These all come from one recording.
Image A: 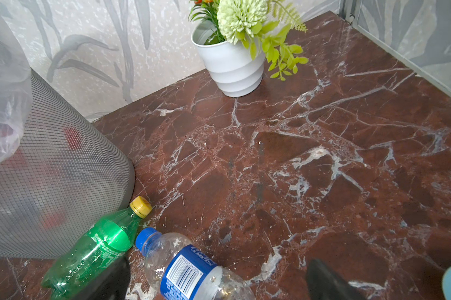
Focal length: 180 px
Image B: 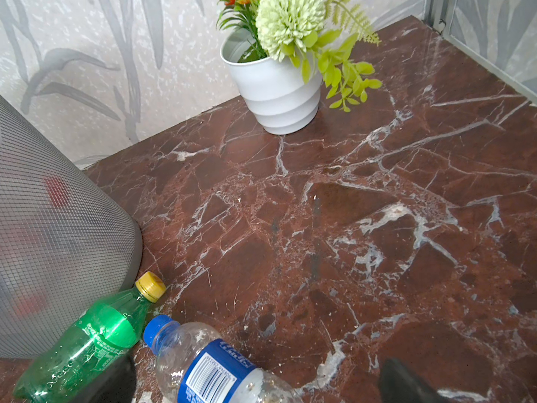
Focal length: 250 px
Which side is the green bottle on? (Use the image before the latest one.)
Left
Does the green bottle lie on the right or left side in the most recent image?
Left
